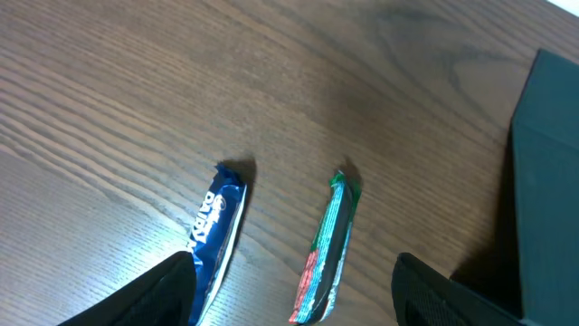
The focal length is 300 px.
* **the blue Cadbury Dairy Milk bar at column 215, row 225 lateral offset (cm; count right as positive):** -6.1
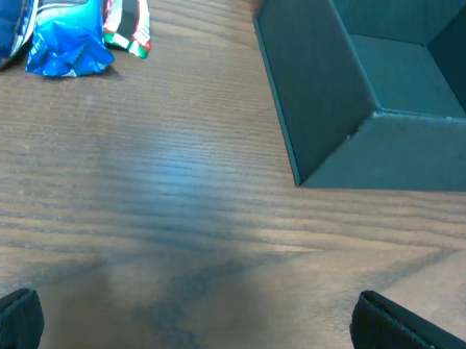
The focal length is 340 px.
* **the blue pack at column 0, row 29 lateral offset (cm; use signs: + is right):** -11.8
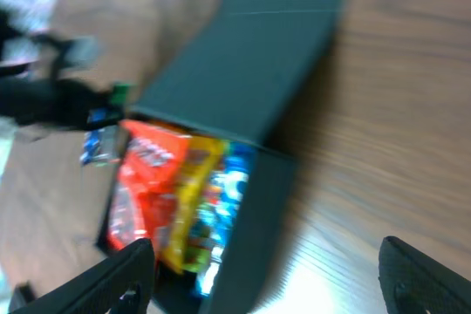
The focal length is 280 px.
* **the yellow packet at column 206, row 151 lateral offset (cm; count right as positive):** -6.4
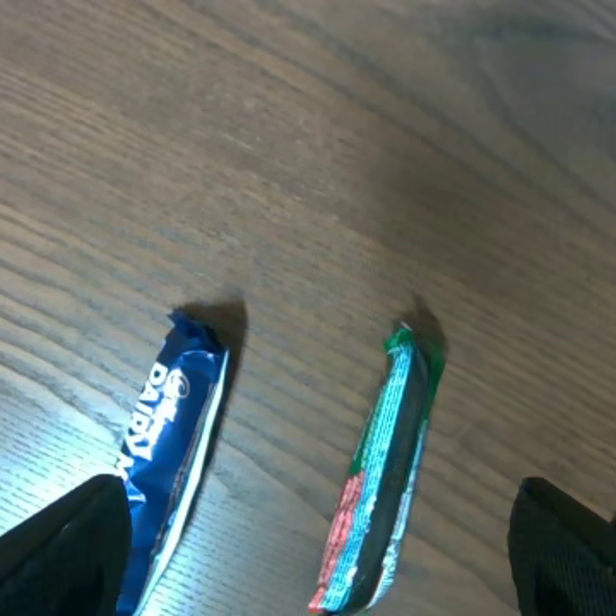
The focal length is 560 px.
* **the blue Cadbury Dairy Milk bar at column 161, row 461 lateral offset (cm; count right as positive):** -6.6
